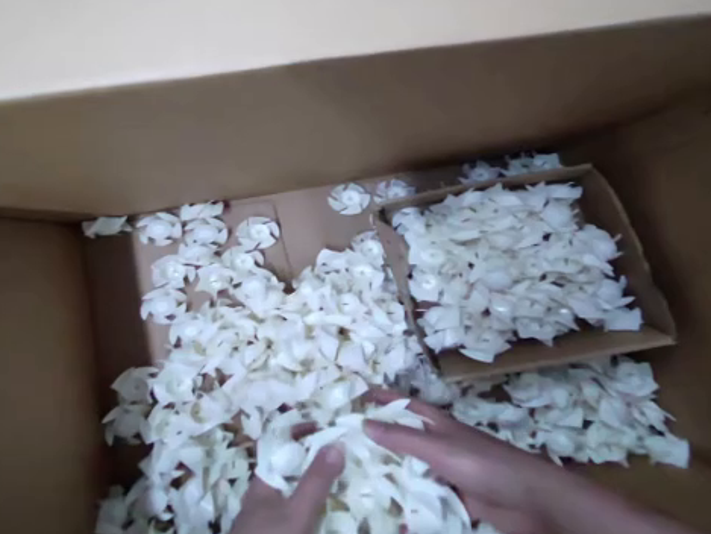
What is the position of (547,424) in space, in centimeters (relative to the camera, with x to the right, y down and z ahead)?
(18.5, 19.3, 55.9)

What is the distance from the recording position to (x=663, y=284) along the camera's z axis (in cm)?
44.9

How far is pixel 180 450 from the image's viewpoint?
49.9 cm

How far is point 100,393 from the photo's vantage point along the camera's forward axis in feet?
1.698

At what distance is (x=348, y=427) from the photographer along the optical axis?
15.92 inches

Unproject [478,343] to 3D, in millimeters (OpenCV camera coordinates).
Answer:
(108, 83, 475)

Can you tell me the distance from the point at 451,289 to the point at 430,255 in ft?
0.171

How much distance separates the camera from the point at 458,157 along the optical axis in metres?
0.509

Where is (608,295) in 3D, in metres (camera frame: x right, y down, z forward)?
(0.230, 0.029, 0.480)

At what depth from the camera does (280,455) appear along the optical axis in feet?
1.289

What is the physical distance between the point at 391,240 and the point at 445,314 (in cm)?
10.4

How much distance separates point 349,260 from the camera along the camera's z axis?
0.501 m

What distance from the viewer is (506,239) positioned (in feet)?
1.485

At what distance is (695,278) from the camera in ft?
1.384
